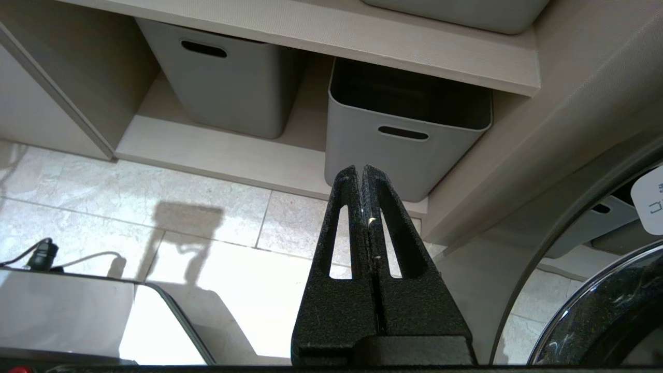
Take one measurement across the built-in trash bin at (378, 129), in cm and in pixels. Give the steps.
True size ~ 22.8 cm
Edge pixels: (328, 119), (468, 148)
Apparent size = sqrt((468 - 328)**2 + (148 - 119)**2) = 143 px
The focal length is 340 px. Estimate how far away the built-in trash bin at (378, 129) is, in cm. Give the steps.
Depth = focal length * true size / apparent size = 340 * 22.8 / 143 = 54.2 cm
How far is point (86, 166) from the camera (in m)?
0.77
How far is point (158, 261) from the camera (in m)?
0.70
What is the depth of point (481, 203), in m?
0.56
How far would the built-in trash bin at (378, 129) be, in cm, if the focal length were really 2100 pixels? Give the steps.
Depth = focal length * true size / apparent size = 2100 * 22.8 / 143 = 334.8 cm
